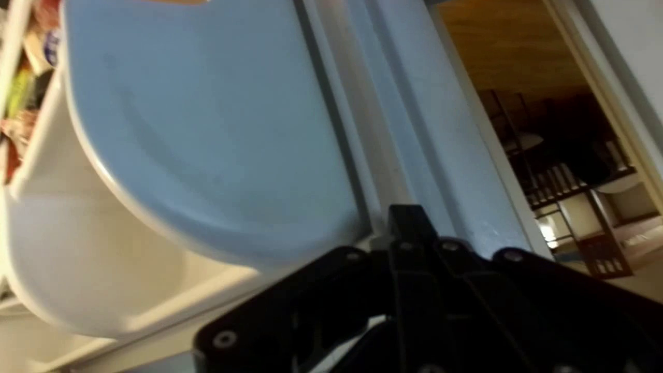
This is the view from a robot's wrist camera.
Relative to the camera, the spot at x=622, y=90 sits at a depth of 1627 millimetres.
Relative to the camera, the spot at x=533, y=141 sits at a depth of 2748 millimetres.
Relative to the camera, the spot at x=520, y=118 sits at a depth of 2911 millimetres.
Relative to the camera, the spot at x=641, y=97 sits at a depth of 1617 millimetres.
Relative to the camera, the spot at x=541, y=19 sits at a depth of 1959 millimetres.
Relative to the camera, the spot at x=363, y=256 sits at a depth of 120 millimetres.
